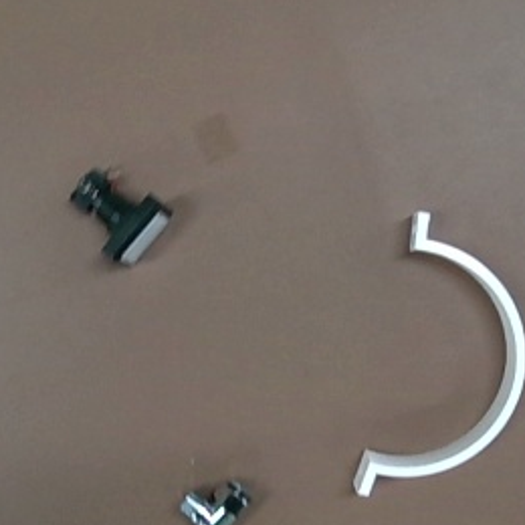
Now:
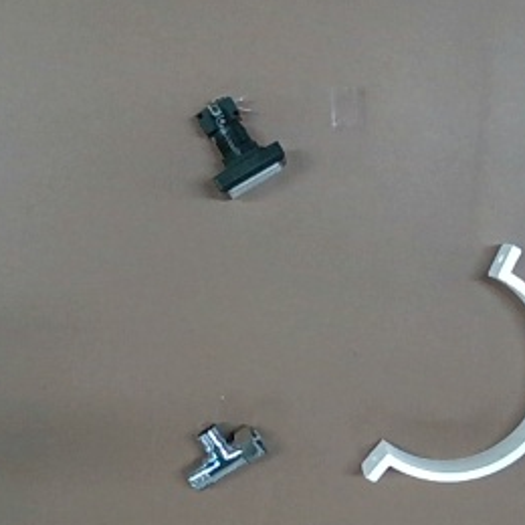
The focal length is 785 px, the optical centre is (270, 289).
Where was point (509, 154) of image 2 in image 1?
[386, 125]
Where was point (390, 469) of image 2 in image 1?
[380, 477]
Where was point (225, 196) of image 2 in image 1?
[123, 264]
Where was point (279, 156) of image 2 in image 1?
[157, 207]
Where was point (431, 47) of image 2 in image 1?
[271, 52]
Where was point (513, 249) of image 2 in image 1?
[422, 215]
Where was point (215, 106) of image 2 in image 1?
[84, 181]
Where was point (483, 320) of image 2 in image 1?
[422, 295]
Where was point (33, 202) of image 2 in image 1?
out of view
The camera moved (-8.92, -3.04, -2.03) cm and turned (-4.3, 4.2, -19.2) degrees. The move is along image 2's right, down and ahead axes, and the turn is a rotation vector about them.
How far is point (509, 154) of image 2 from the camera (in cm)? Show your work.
Same point in image 1: (386, 125)
Lens distortion: small
Corrected for the turn = (386, 125) rotated by (4.3, -4.2, 19.2) degrees = (388, 104)
Parallax in x = 388 - 509 = -121 px
Pixels from centre = 388 - 270 = 118 px
Depth = (focal length * move right - pixels from centre * move ahead) / parallax = (785 * (-8.92) - 118 * (-2.03)) / (-121) = (-7002.2 - (-239.54)) / (-121) = -6762.66 / (-121) = 55.9 cm
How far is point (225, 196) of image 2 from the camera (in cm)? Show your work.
Same point in image 1: (123, 264)
Lens distortion: small
Corrected for the turn = (123, 264) rotated by (4.3, -4.2, 19.2) degrees = (89, 147)
Parallax in x = 89 - 225 = -136 px
Pixels from centre = 89 - 270 = -181 px
Depth = (focal length * move right - pixels from centre * move ahead) / parallax = (785 * (-8.92) - (-181) * (-2.03)) / (-136) = (-7002.2 - 367.43) / (-136) = -7369.63 / (-136) = 54.2 cm
